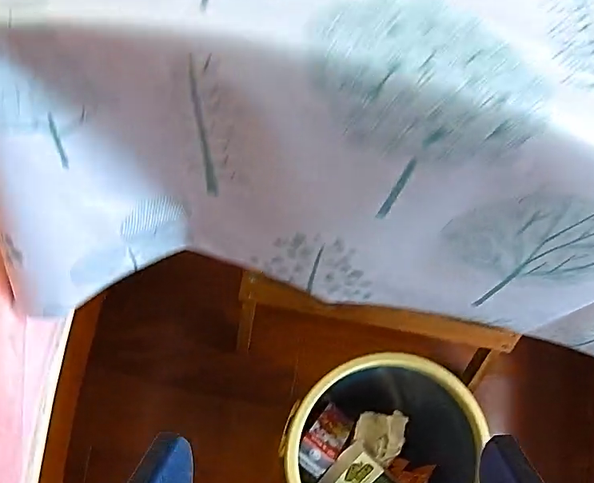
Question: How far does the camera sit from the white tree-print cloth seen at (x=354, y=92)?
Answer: 6.3 inches

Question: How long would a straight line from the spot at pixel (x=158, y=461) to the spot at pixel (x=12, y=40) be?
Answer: 6.3 inches

